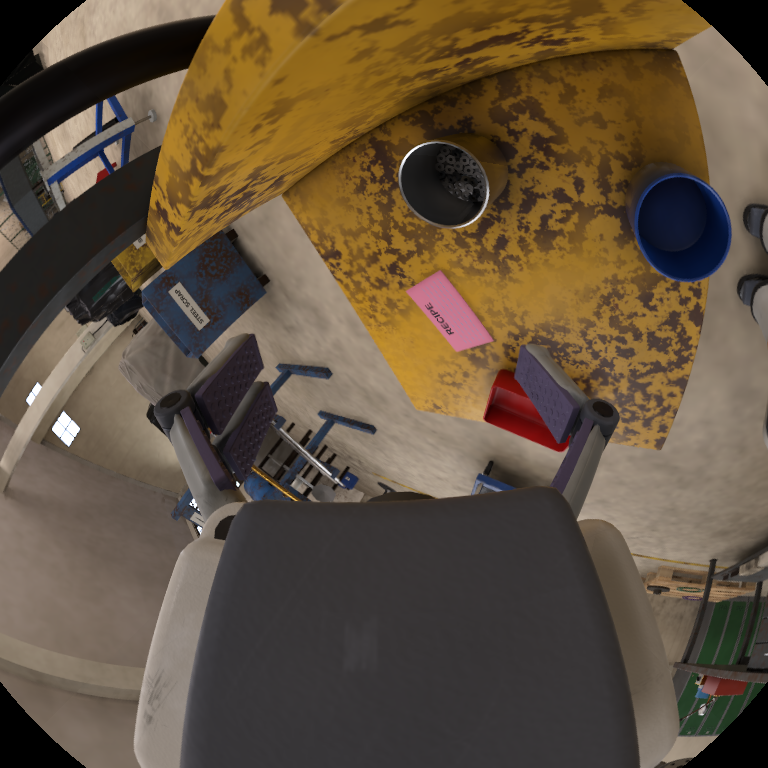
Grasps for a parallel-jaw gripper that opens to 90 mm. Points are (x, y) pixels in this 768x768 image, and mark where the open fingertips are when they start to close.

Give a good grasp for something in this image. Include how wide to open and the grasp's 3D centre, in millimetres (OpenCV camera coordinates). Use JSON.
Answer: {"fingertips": [[444, 133], [493, 204]], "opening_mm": 90, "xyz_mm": [86, -216, 229]}

